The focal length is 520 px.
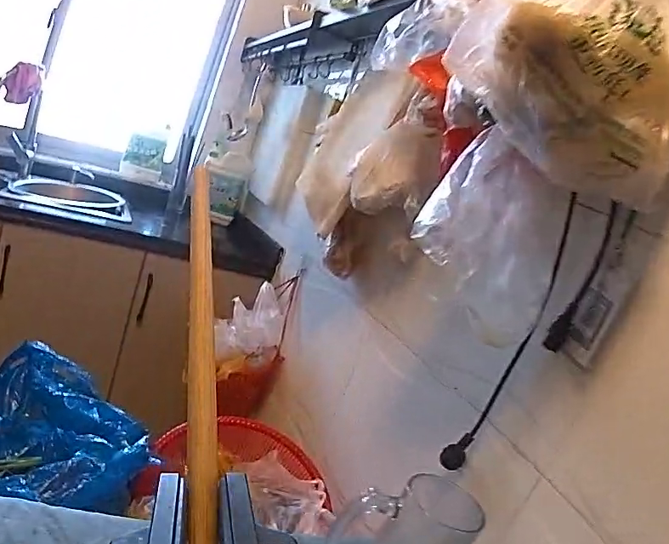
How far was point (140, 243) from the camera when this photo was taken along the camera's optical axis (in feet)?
4.007

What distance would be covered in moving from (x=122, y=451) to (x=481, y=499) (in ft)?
1.532

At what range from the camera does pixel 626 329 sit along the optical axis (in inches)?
20.21

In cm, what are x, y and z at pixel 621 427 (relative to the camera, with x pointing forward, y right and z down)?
(48.3, 31.8, 14.6)

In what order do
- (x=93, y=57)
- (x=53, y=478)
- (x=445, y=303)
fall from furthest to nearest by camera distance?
(x=93, y=57), (x=445, y=303), (x=53, y=478)

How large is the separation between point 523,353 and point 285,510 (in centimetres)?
44.4

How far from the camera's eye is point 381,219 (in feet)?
3.102

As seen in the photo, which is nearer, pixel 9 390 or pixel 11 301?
pixel 9 390

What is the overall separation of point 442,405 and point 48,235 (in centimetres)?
96.4

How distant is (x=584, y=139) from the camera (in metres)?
0.461

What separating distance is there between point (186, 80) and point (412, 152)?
3.963 feet

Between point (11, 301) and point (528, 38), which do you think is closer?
point (528, 38)

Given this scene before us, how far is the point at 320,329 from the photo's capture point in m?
1.096

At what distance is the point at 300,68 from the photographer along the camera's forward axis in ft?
4.904

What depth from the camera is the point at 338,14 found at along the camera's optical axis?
3.562 feet

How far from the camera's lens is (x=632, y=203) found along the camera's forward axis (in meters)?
0.492

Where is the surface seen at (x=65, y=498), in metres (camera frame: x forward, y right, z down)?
(0.501, -0.304, 0.259)

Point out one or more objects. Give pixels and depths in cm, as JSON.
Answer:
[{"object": "long chopstick", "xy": [201, 383], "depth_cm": 12.7}]
